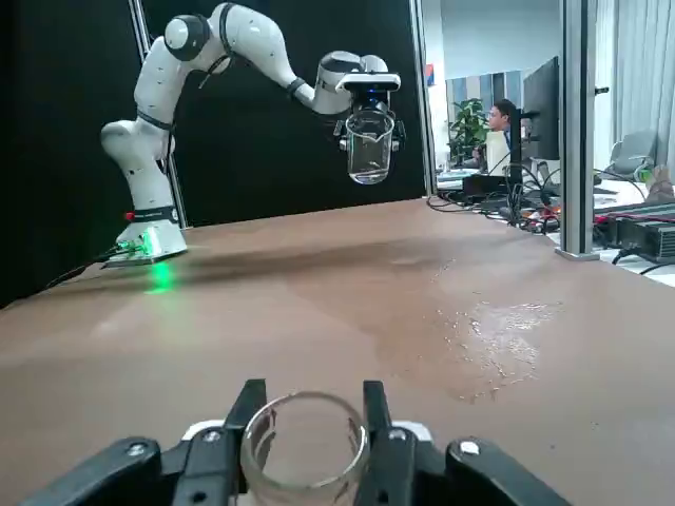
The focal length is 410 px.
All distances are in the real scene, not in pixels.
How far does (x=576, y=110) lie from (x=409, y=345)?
0.503m

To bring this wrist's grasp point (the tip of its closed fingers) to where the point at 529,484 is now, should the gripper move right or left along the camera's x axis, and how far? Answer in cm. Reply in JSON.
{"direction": "right", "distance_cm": 5.0}

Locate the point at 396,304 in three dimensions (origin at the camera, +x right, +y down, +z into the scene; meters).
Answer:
(0.086, 0.075, 0.617)

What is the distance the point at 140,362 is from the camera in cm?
52.6

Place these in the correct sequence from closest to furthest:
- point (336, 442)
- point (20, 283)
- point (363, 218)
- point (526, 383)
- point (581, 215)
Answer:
point (336, 442), point (526, 383), point (581, 215), point (20, 283), point (363, 218)

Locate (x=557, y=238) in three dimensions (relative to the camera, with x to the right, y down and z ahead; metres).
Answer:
(0.476, -0.035, 0.884)

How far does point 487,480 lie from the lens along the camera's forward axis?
0.293ft

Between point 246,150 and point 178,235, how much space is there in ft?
2.360

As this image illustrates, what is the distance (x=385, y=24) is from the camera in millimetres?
1711

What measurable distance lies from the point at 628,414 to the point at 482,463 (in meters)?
0.303

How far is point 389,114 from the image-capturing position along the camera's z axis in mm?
804

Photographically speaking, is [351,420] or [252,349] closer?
[351,420]

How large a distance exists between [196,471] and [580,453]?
294 millimetres

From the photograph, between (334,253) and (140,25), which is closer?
(334,253)

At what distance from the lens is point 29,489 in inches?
12.61

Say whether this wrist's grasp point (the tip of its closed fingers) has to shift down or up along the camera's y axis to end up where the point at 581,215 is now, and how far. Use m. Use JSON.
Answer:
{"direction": "up", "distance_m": 0.123}

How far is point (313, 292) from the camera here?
71.9 cm

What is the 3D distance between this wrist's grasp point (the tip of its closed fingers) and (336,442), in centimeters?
19.1

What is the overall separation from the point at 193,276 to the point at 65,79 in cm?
79.5

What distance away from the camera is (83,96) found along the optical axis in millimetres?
1279

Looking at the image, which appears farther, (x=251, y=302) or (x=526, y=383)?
(x=251, y=302)

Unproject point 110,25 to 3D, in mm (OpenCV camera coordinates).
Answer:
(-841, -842, 1489)

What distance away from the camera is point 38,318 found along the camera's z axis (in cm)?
76.9

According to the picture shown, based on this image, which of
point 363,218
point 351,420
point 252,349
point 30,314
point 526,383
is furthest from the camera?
point 363,218

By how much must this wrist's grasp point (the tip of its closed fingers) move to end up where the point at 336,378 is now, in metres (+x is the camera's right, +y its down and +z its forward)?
(0.007, 0.075, 0.269)

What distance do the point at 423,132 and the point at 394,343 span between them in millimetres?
1523

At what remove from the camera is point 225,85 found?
1.770m
